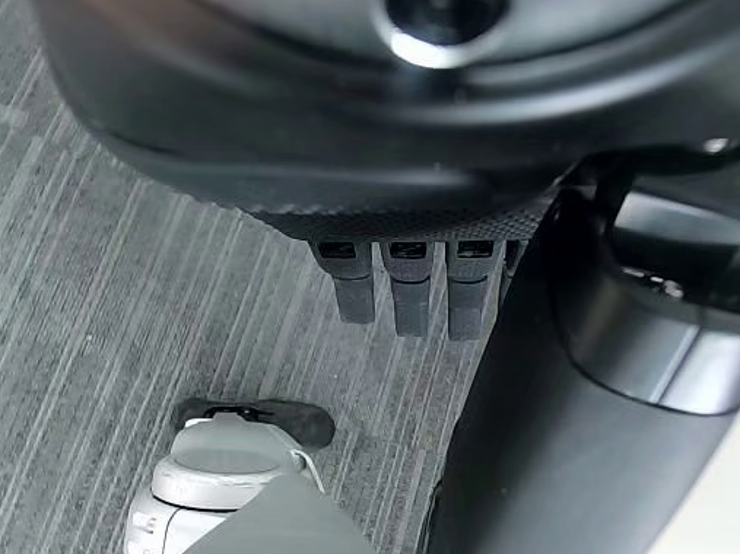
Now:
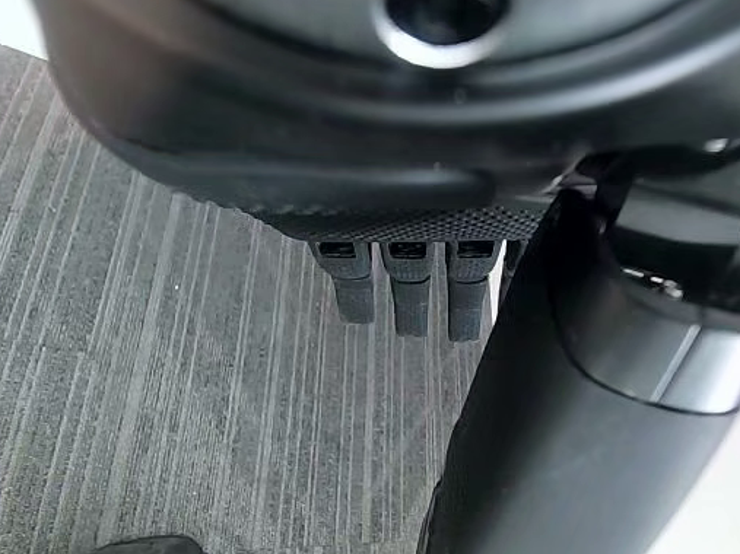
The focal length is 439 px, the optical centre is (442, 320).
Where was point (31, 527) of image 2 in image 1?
[213, 369]
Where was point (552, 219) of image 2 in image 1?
on the gripper
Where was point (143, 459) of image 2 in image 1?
[300, 338]
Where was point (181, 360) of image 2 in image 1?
hidden
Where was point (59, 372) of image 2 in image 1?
[248, 249]
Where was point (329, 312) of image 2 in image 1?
hidden
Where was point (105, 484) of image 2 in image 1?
[270, 350]
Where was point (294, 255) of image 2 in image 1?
hidden
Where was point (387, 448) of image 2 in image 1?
hidden
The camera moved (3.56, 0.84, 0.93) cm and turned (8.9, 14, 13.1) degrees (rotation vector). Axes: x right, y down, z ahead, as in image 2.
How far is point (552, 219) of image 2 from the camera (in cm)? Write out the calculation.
In image 1: it moves with the camera, so can't triangulate
Depth by eye ≈ 6.3 cm
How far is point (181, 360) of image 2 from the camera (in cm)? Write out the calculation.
In image 1: hidden, so can't triangulate
Depth by eye ≈ 54.0 cm
